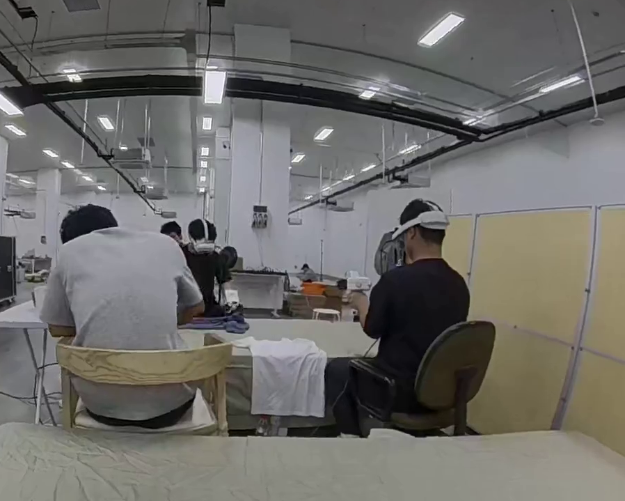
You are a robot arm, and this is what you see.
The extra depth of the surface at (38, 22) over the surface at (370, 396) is 11.6 feet.
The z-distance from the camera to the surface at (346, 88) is 23.1 feet.
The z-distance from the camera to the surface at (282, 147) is 22.4 feet.
